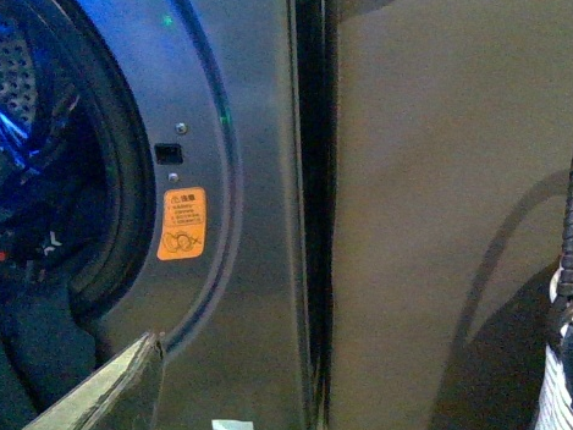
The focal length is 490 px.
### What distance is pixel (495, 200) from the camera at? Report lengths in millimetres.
~314 millimeters

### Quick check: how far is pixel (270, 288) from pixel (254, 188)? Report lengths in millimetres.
~82 millimeters

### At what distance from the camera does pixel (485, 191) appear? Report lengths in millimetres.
~312 millimeters

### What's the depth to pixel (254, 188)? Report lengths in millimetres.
~320 millimeters

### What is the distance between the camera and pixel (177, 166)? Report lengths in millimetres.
~321 millimeters

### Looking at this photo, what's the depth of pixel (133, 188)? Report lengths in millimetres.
~343 millimeters

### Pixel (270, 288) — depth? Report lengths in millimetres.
~358 millimeters

